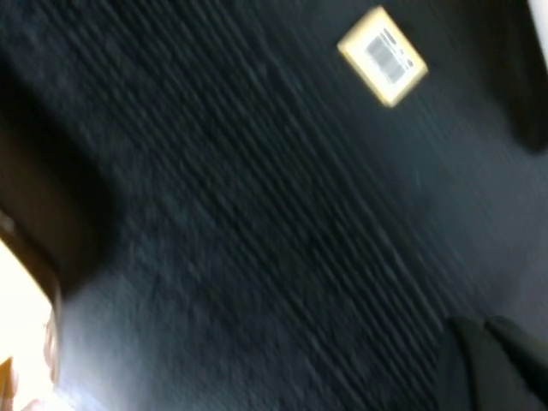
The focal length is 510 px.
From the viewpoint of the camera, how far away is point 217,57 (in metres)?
0.192

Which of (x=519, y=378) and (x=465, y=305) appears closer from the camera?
(x=519, y=378)

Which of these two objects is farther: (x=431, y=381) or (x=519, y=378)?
(x=431, y=381)

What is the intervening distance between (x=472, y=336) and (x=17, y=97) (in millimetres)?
163

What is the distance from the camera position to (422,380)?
262 millimetres

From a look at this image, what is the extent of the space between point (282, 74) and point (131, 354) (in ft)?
0.436

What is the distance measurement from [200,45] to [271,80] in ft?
0.096

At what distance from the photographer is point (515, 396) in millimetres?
80

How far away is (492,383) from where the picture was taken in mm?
84

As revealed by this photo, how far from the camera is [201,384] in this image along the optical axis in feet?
0.767

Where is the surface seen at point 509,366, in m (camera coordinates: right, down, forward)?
(0.042, 0.027, 0.090)

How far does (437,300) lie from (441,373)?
0.140m

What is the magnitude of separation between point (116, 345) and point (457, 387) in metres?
0.157

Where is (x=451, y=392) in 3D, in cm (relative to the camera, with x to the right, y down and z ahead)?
(3.7, 3.7, 10.5)

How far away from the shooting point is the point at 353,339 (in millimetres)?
245

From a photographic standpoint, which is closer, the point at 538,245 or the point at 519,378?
the point at 519,378

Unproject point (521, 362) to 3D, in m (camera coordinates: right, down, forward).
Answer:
(0.045, 0.027, 0.093)

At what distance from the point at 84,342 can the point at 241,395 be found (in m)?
0.076

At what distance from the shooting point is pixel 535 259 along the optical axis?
0.832ft

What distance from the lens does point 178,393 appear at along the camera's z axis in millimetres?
233

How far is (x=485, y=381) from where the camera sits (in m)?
0.084
